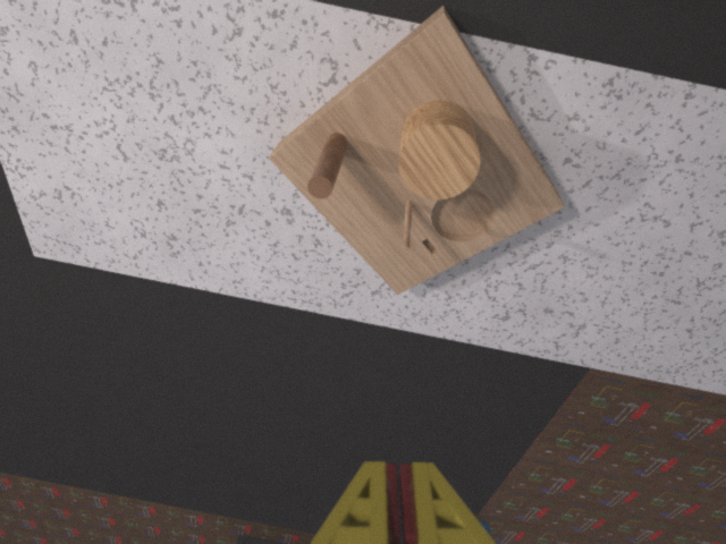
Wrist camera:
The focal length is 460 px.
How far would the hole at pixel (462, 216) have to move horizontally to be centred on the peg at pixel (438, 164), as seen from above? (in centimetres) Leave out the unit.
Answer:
5.9
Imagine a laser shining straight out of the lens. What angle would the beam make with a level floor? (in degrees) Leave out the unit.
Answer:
52
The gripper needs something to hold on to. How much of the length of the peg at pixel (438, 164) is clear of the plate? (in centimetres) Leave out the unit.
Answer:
3.9
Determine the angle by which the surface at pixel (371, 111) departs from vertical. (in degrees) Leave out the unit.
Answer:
90
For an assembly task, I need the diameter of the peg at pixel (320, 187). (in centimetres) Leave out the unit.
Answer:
1.4
